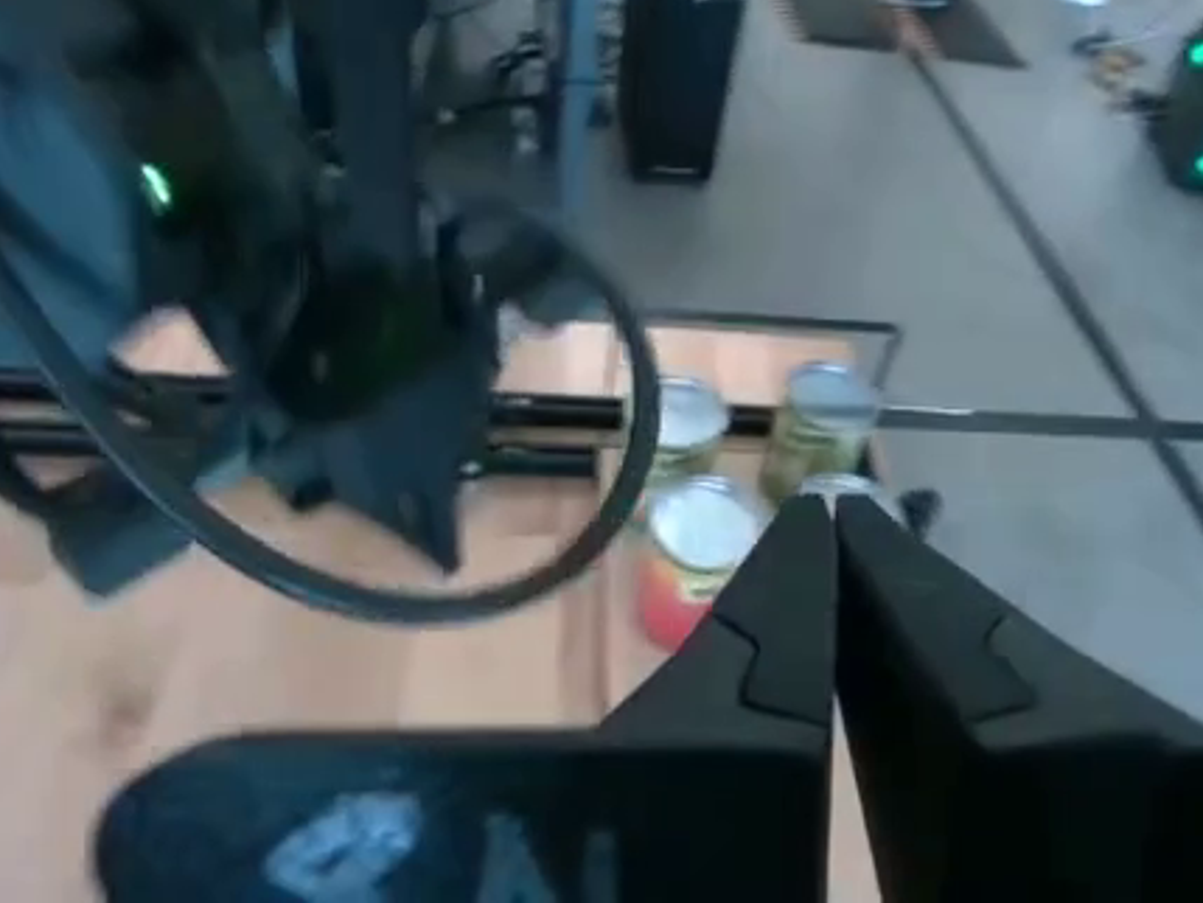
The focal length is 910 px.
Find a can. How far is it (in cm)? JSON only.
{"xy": [831, 402], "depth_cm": 63.9}
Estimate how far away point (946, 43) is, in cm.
426.6
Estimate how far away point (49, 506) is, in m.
0.248
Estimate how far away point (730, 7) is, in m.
2.495
